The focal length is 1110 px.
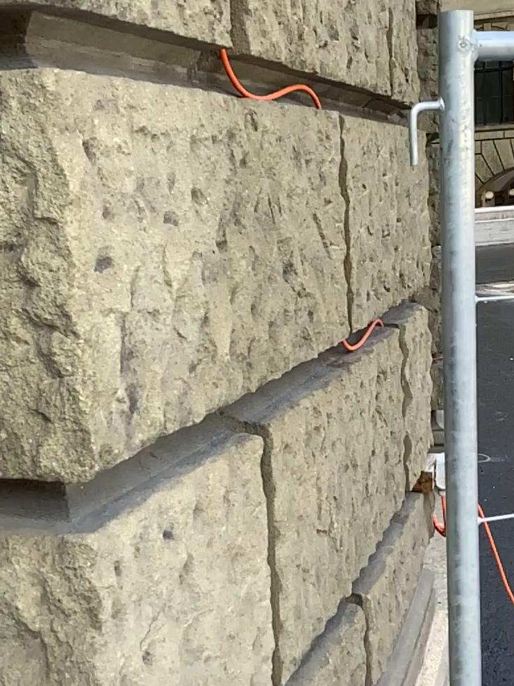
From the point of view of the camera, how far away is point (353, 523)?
2.33 m

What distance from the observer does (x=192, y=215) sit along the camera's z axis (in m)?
1.50

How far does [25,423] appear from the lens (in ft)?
4.02

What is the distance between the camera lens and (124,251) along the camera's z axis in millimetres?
1309

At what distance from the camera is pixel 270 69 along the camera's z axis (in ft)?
6.07

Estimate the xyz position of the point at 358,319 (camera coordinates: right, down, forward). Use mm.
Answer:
(222, -51, 2406)

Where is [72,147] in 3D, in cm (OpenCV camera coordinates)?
(-20, -21, 120)

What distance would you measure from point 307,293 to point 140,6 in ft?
2.53

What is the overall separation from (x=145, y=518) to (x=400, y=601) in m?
1.56

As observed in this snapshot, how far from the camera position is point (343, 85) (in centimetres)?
229

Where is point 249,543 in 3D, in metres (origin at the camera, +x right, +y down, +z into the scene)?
(-0.01, 0.31, 1.70)

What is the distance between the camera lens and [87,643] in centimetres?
125

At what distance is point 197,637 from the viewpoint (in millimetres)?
1504

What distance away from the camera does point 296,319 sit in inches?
76.7
